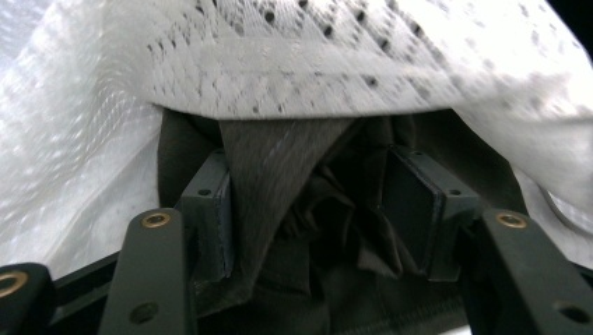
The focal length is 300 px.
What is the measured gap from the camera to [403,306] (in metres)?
0.13

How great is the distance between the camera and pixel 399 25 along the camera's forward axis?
3.05 inches

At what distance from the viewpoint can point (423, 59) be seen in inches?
3.14

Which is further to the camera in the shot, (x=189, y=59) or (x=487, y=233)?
(x=189, y=59)

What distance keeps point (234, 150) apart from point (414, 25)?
0.199ft

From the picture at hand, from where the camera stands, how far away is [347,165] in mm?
121

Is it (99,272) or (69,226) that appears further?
(69,226)

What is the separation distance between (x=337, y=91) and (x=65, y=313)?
0.08 m

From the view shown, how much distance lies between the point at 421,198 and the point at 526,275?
0.03 m

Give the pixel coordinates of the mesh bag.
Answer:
[315,62]

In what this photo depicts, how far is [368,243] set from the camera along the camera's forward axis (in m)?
0.13

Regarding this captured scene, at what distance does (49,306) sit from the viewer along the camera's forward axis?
0.06 metres

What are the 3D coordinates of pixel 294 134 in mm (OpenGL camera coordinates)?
(0, 10, -89)

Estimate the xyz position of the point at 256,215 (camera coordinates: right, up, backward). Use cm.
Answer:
(-1.2, -1.5, -9.2)

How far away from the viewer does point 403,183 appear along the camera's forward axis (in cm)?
9.6

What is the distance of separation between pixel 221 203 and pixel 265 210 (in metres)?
0.01

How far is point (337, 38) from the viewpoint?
0.261ft

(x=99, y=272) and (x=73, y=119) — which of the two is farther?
(x=73, y=119)
